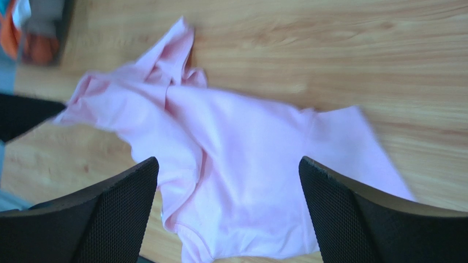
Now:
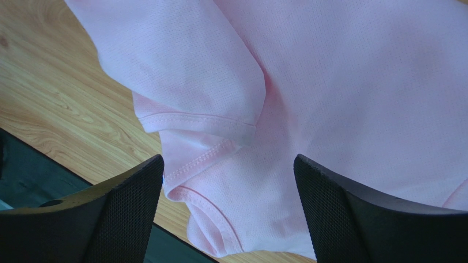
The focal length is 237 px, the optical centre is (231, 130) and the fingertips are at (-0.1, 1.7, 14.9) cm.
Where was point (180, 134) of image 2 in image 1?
[169, 186]
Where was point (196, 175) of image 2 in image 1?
[179, 209]
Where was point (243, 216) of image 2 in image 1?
[209, 233]
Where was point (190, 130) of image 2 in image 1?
[173, 180]
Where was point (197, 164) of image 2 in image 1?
[178, 202]
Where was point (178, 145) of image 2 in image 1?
[169, 195]
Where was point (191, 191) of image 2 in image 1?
[180, 224]
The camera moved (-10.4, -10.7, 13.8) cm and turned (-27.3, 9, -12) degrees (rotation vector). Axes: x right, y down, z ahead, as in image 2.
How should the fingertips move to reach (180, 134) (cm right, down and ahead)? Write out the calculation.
Match in image 1: (169, 186)
Lens distortion: small
With the camera's turn undone = (169, 186) rotated by (27.3, -9, 12) degrees = (127, 52)
Disparity in y = 52 − 134 = -82 px
Pixels from centre = 52 − 130 = -78 px
Depth = (focal length × move down − pixels from centre × move ahead) / disparity = (237 × (-10.7) − (-78) × 13.8) / (-82) = (-2535.9 − (-1076.4)) / (-82) = -1459.5 / (-82) = 17.8 cm
Right of the camera = (x − centre x) × depth / focal length = (180 − 231) × 17.8 / 237 = -3.8 cm
Down from the camera = (y − centre y) × depth / focal length = (134 − 130) × 17.8 / 237 = 0.3 cm
Offset = (right, down, depth) − fingertips = (-3.8, 0.3, 17.8) − (-0.1, 1.7, 14.9) = (-3.7, -1.4, 2.9) cm
Would the fingertips close on that exact spot? no
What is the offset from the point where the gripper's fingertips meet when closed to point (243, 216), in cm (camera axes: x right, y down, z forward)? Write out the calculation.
Match in image 1: (209, 233)
Lens distortion: small
With the camera's turn undone = (209, 233) rotated by (27.3, -9, 12) degrees = (165, 106)
Disparity in y = 106 − 216 = -110 px
Pixels from centre = 106 − 130 = -24 px
Depth = (focal length × move down − pixels from centre × move ahead) / disparity = (237 × (-10.7) − (-24) × 13.8) / (-110) = (-2535.9 − (-331.2)) / (-110) = -2204.7 / (-110) = 20.0 cm
Right of the camera = (x − centre x) × depth / focal length = (243 − 231) × 20.0 / 237 = 1.0 cm
Down from the camera = (y − centre y) × depth / focal length = (216 − 130) × 20.0 / 237 = 7.3 cm
Offset = (right, down, depth) − fingertips = (1.0, 7.3, 20.0) − (-0.1, 1.7, 14.9) = (1.1, 5.6, 5.1) cm
Would the fingertips close on that exact spot? no
